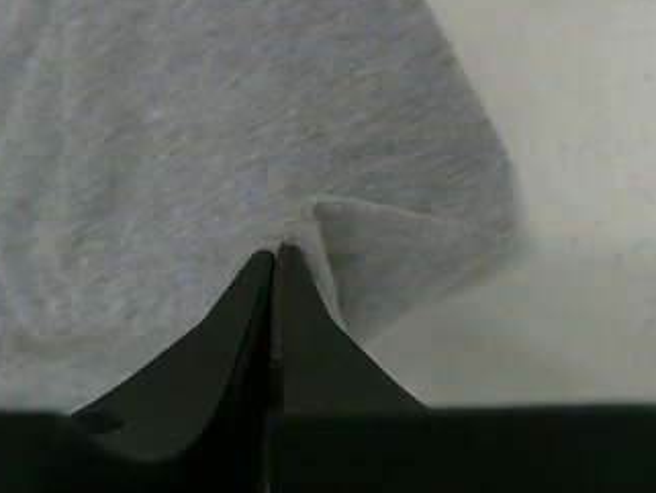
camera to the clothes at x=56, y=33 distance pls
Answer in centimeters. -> 27.5 centimetres
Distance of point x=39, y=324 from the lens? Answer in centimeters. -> 28.8 centimetres
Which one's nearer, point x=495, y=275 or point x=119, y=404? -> point x=119, y=404
